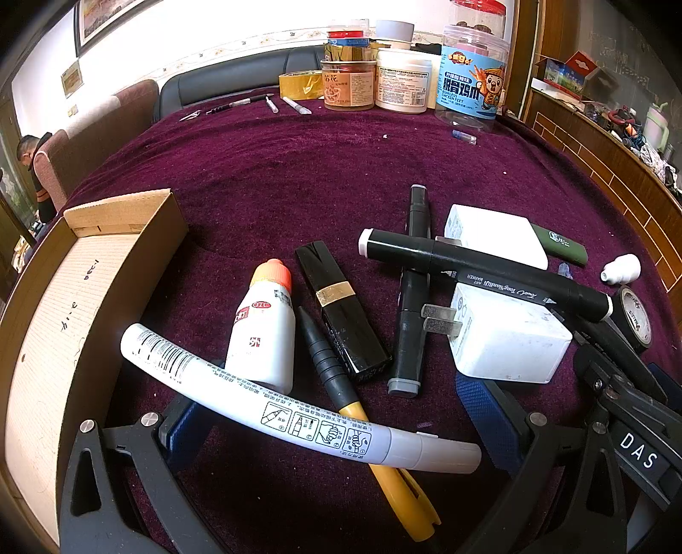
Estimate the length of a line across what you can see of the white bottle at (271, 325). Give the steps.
Real size ≈ 2.5 cm
Opposite edges: (233, 324), (295, 327)
Size in pixels = √((295 - 233)² + (327 - 324)²) = 62 px
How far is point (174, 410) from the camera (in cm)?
7.0
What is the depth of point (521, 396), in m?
0.100
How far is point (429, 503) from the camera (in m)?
0.073
